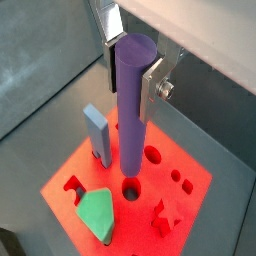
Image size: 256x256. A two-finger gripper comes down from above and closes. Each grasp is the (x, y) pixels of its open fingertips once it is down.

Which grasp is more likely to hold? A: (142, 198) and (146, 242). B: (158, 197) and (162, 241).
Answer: B

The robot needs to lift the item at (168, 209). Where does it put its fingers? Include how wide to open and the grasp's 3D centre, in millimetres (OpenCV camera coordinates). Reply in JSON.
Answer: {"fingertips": [[152, 199], [177, 238]], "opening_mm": 56, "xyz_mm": [62, 107, 246]}

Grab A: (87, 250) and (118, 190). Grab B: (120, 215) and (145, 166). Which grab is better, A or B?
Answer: A

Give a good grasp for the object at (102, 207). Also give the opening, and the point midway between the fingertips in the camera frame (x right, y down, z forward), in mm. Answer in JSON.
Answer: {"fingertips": [[75, 234], [121, 200]], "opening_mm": 63, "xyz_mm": [-32, 84, 197]}

